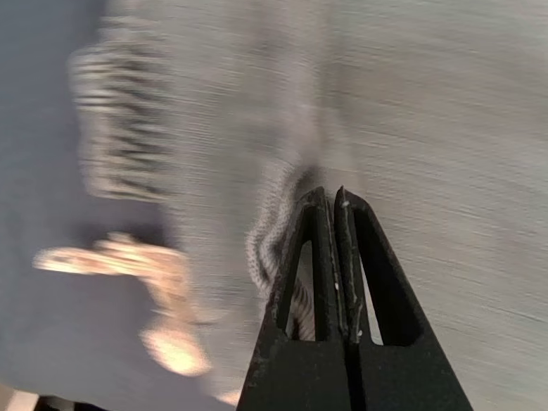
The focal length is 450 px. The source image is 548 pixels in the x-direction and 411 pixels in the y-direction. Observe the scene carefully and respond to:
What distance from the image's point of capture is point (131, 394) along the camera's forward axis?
0.753ft

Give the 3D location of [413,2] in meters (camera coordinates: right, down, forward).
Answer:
(0.050, -0.072, 0.160)

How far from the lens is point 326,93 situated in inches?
6.62

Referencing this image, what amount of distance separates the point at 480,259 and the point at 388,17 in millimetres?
96

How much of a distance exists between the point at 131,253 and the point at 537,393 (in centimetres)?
18.3

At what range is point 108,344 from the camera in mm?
223

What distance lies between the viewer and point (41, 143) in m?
0.21

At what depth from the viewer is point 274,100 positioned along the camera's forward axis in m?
0.17

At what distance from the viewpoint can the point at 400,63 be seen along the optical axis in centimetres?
16.6

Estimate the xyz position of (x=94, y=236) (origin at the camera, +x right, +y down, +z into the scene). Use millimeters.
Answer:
(-83, 15, 213)

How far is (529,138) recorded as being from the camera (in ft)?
0.54

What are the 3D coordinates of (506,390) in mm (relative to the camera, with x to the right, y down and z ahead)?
(94, 74, 175)

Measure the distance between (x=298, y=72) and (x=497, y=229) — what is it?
95mm

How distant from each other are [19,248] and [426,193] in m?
0.19

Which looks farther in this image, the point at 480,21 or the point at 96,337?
the point at 96,337

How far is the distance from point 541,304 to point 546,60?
0.299ft

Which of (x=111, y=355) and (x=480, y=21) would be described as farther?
(x=111, y=355)

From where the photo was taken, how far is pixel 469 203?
16.9cm

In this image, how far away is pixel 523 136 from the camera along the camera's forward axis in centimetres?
16.4

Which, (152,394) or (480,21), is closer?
(480,21)

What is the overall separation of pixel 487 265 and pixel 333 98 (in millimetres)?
87
